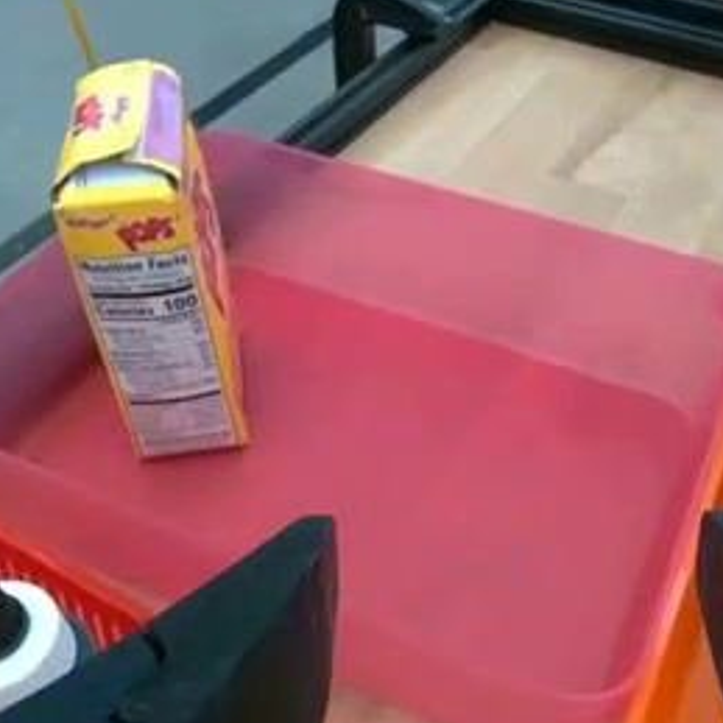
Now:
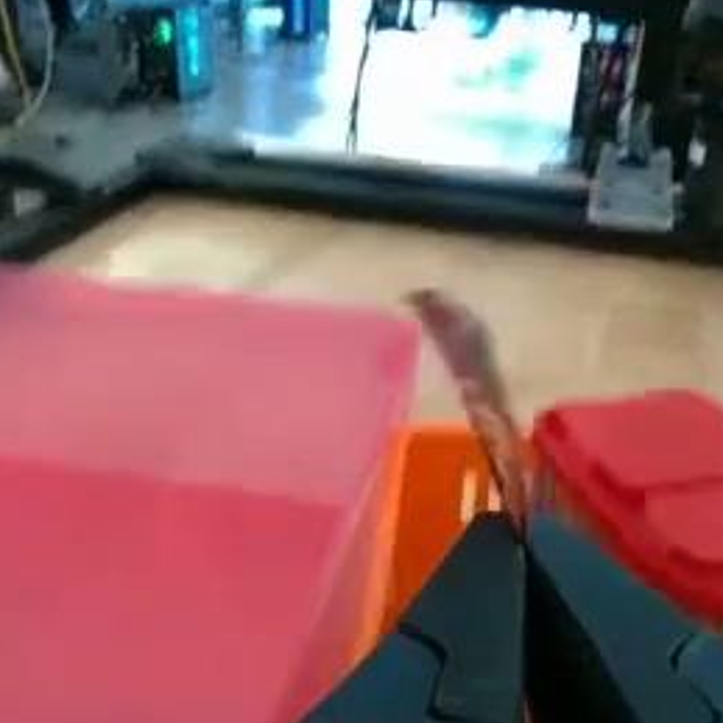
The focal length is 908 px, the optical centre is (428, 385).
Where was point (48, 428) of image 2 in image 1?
[439, 300]
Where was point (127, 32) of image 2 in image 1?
out of view
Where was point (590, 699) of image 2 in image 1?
on the gripper
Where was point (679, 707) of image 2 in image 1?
on the gripper
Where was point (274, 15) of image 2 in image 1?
out of view
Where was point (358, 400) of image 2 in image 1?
[695, 320]
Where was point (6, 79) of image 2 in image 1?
out of view
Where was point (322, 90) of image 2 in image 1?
out of view
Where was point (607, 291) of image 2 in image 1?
out of view
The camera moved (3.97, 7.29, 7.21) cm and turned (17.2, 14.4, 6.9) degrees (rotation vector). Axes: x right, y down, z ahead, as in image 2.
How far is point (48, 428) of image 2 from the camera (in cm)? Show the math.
Same point in image 1: (439, 300)
Lens distortion: small
With the camera's turn undone = (439, 300) rotated by (-17.2, -14.4, -6.9) degrees = (210, 592)
Shift in y = 592 − 428 = 164 px
Pixels from centre = 592 − 385 = 207 px
Depth = (focal length × move down − pixels from centre × move ahead) ÷ shift = (908 × 7.29 − 207 × 7.21) ÷ 164 = (6619.32 − 1492.47) ÷ 164 = 5126.85 ÷ 164 = 31.3 cm
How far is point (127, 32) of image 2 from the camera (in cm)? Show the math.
Same point in image 1: out of view, so can't triangulate
Depth by eye ≈ 444.1 cm
